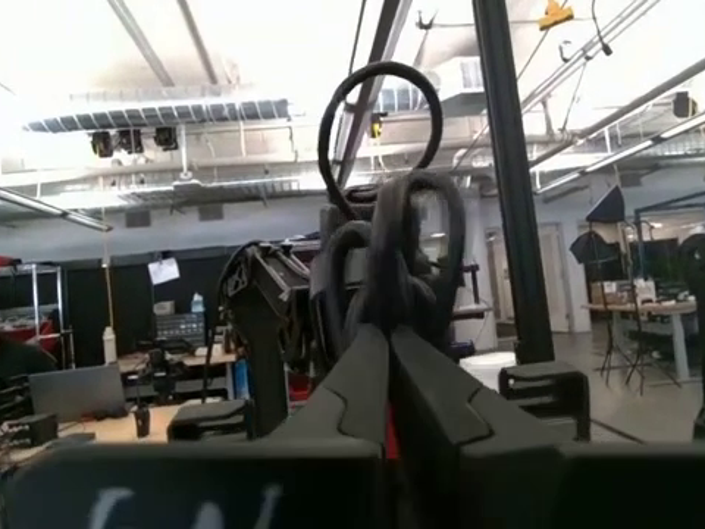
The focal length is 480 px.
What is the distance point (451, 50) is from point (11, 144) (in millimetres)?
4007

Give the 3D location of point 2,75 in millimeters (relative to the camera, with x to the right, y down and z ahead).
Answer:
(-2720, -1465, 3629)

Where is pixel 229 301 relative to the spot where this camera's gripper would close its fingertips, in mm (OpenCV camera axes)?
(-155, 25, 456)

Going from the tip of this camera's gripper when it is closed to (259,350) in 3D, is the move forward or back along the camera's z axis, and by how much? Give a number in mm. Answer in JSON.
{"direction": "forward", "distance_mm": 457}

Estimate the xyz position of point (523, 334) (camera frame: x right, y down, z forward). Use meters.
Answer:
(0.223, 0.091, 0.622)

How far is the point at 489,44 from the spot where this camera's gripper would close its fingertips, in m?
0.719

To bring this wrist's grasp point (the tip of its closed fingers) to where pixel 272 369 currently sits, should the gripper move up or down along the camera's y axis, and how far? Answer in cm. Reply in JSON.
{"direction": "down", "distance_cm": 10.6}

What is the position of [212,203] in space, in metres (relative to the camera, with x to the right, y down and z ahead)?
(-1.532, -0.664, 5.173)

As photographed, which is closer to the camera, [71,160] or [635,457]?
[635,457]

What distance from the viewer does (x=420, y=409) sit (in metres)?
0.075

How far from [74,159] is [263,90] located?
2.043m

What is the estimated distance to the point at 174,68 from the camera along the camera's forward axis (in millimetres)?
3761

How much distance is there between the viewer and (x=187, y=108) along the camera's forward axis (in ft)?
13.017

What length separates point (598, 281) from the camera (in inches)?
182.83

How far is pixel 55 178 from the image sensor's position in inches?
181.08

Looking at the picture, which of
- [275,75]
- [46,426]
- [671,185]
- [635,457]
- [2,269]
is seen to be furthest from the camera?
[671,185]

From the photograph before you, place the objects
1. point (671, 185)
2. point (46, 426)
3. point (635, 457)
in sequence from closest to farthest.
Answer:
point (635, 457), point (46, 426), point (671, 185)

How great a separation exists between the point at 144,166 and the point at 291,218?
1.568 meters

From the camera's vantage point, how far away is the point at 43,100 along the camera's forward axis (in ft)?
12.537

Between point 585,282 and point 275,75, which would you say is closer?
point 275,75

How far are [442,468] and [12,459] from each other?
2060 millimetres

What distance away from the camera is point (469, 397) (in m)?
0.070

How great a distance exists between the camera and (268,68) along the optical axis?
12.745 feet

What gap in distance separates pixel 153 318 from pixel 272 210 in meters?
1.671

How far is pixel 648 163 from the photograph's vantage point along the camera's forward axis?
4.973m

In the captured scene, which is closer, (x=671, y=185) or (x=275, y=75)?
(x=275, y=75)

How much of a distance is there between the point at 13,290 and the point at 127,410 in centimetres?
306.8
